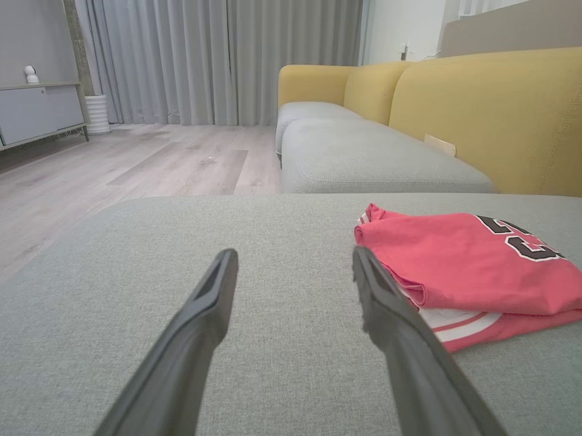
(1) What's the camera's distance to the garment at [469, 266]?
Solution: Estimated at 286mm.
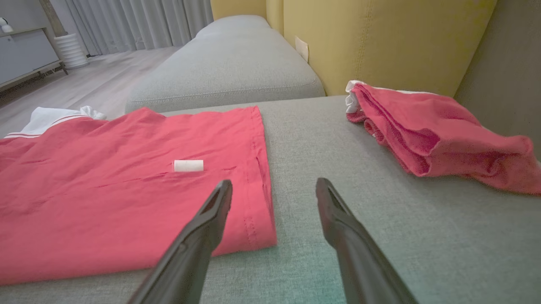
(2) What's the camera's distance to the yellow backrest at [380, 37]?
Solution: Estimated at 419mm.
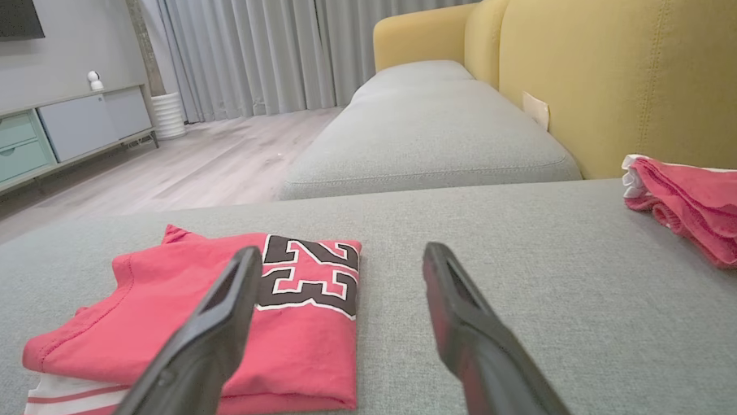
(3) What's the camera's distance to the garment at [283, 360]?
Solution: Estimated at 218mm.
